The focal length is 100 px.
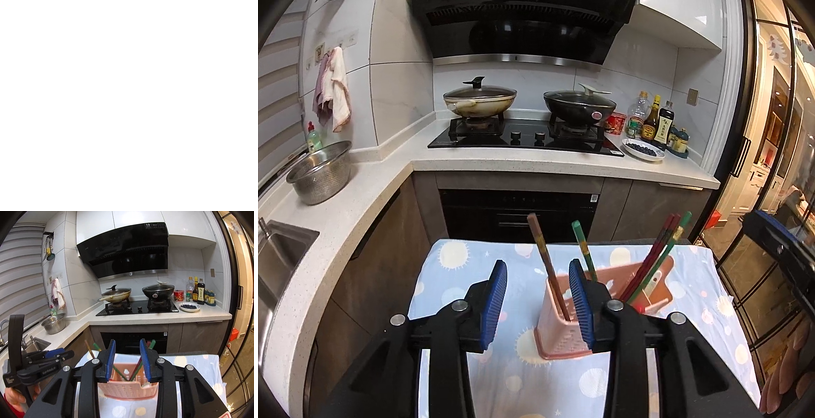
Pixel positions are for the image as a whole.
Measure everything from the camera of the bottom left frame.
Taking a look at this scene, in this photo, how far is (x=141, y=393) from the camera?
230 millimetres

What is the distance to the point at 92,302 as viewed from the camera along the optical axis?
44.98 inches

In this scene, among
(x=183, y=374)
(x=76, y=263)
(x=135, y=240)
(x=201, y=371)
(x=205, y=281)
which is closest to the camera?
(x=183, y=374)

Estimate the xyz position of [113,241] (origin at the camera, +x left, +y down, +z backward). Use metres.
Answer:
(0.127, -0.691, -0.696)

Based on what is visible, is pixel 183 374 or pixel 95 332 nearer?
pixel 183 374

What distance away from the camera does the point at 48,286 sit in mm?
825

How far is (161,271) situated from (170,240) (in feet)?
1.30

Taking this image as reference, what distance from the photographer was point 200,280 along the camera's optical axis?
735 millimetres

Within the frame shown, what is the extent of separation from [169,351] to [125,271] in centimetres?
98.2

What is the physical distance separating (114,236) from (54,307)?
96.9cm

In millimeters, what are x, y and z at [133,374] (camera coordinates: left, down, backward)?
(-16, 156, -244)

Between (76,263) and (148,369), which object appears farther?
(76,263)

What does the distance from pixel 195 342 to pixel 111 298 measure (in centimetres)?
87.3

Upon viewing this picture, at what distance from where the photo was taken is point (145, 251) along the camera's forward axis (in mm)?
811

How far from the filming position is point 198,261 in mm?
843

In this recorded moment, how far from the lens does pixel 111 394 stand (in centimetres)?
25.2

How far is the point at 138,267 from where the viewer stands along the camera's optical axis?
39.84 inches
